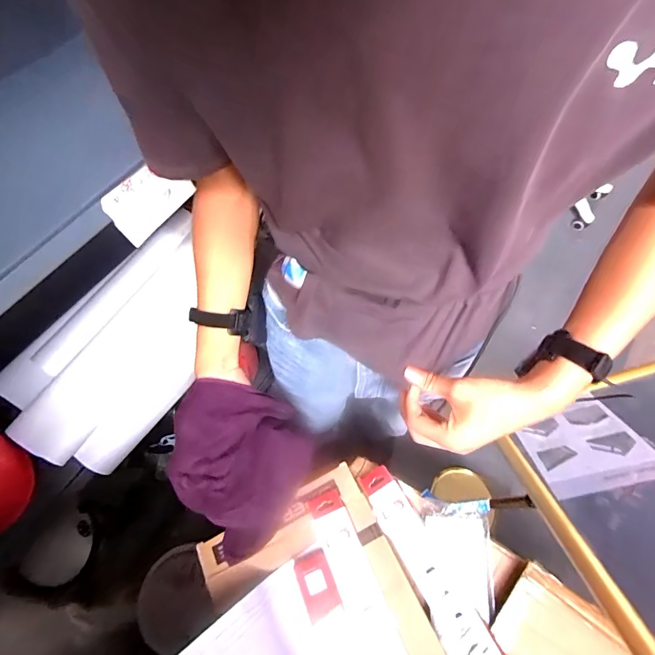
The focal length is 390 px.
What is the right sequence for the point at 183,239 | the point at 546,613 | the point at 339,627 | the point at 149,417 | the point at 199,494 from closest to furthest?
the point at 199,494
the point at 339,627
the point at 546,613
the point at 149,417
the point at 183,239

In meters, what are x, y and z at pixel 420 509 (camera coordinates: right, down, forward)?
(0.166, 0.323, 0.686)

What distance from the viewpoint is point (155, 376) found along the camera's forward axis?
0.913 meters

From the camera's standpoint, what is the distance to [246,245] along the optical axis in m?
0.483

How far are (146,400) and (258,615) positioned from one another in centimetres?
52.9

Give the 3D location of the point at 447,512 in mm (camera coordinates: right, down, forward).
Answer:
(206, 319, 665)

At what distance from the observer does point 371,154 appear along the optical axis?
24.6 cm

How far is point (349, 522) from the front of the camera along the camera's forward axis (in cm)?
62.3

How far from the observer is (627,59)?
0.589ft

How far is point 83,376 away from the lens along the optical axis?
2.739 ft

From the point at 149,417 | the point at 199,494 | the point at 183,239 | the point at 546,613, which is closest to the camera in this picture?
the point at 199,494

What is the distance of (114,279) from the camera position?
0.927 m

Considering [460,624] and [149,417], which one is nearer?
[460,624]

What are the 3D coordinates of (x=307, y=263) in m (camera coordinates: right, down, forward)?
(-0.021, -0.069, 0.411)

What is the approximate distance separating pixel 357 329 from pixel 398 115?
0.826ft

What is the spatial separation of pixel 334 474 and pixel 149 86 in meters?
0.603

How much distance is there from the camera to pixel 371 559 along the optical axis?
615 millimetres

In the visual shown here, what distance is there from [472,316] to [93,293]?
872 mm

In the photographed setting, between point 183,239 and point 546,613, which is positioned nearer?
point 546,613

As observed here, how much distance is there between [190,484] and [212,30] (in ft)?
1.472

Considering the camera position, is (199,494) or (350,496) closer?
(199,494)

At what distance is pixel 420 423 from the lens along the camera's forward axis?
0.406 meters

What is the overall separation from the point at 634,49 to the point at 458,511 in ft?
2.155
